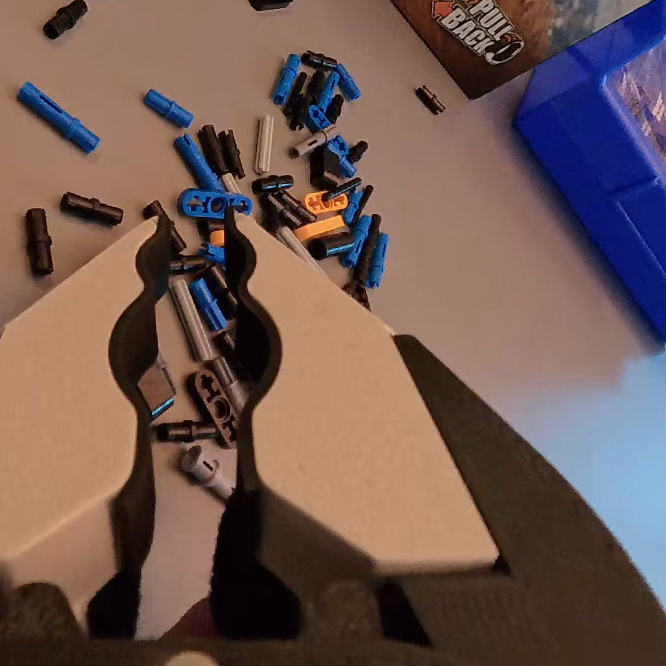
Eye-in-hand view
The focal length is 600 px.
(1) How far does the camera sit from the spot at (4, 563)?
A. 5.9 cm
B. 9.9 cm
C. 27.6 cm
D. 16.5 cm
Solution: A.
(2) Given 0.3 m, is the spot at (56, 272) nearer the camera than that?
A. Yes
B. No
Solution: A.
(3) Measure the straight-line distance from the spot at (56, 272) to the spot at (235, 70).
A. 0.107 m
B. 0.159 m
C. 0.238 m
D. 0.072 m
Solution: A.
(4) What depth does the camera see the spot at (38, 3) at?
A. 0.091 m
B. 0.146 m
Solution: B.
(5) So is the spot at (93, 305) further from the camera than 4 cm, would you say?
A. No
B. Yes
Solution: B.
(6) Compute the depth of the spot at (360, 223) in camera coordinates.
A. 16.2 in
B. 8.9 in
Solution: B.
